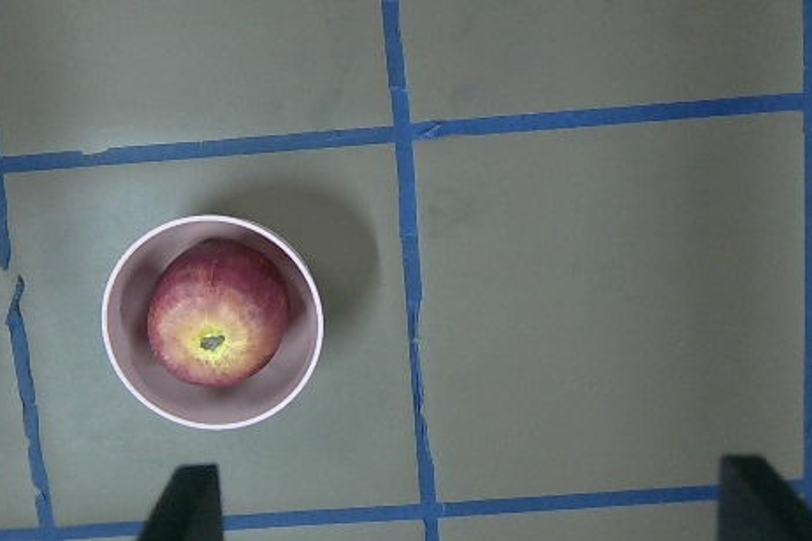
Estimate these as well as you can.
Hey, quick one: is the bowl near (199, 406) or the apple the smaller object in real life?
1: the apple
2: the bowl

1

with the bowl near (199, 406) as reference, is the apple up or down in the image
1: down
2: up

2

